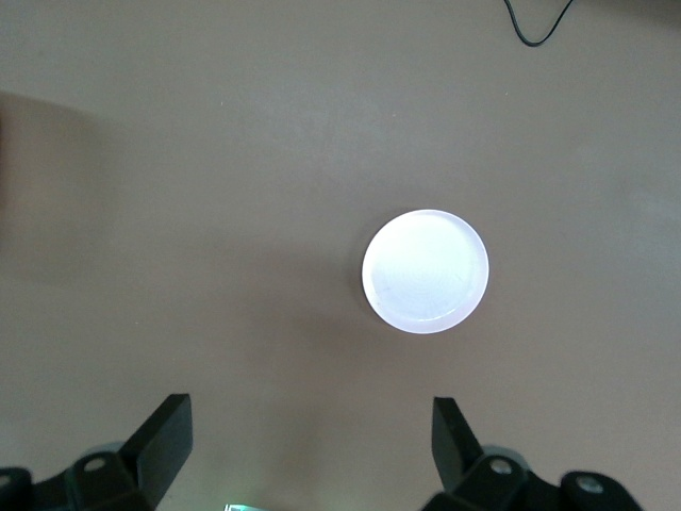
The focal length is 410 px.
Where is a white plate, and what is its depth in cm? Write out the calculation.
Pixel: (427, 265)
Edges: (362, 272), (487, 272)
Span in the image = 487 − 362 = 125 px
True span ≈ 18.3 cm
Depth = focal length × true span / span in the image = 410 × 18.3 / 125 = 60.0 cm
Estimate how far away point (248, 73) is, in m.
0.56
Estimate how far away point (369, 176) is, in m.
0.59
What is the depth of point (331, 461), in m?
0.67
